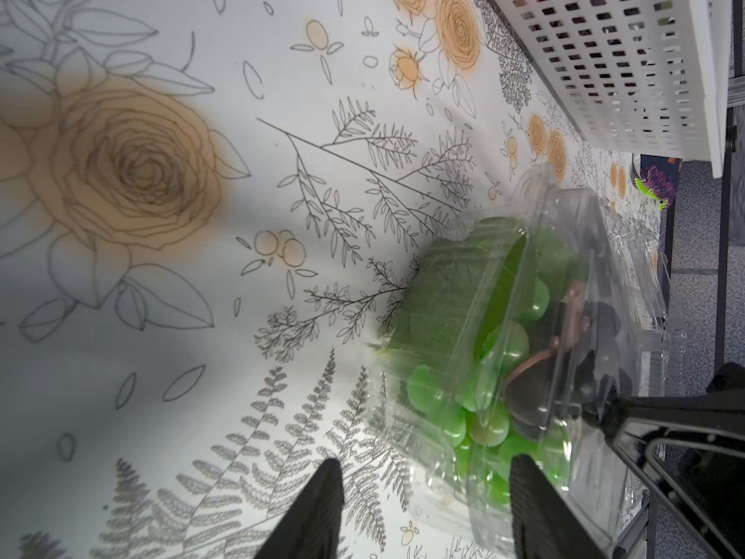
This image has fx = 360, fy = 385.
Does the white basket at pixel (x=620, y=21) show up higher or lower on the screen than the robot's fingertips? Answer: Higher.
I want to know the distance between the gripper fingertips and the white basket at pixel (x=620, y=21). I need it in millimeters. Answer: 224mm.
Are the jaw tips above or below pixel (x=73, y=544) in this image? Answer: Above.
